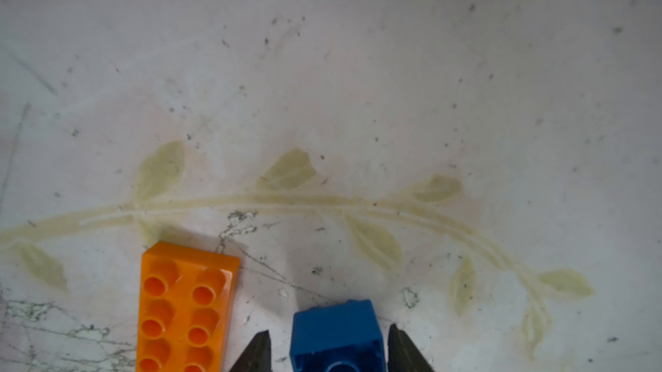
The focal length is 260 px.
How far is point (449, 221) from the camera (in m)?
0.101
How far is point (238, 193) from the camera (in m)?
0.094
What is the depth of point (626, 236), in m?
0.107
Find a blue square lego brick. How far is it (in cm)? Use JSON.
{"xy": [336, 348], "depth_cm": 8.6}
